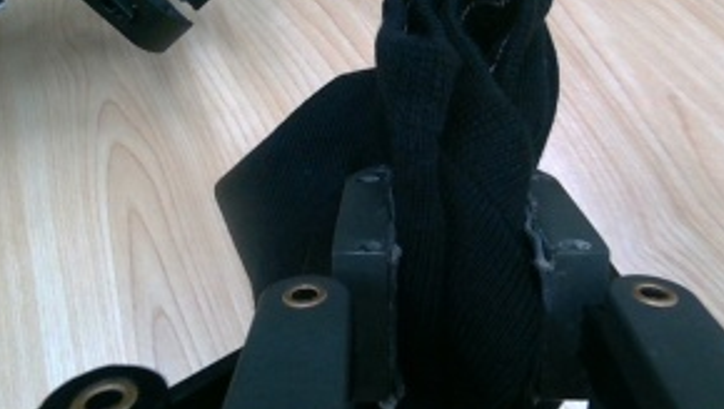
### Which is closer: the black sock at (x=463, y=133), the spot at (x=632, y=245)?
Pretty sure it's the black sock at (x=463, y=133).

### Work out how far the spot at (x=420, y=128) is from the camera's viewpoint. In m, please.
0.081 m from the camera.

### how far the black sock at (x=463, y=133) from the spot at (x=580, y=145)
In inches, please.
~6.0 in

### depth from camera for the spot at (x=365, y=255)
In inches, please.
Around 2.9 in.

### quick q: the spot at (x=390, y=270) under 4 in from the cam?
Yes.

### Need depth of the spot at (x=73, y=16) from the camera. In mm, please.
Looks like 307 mm.

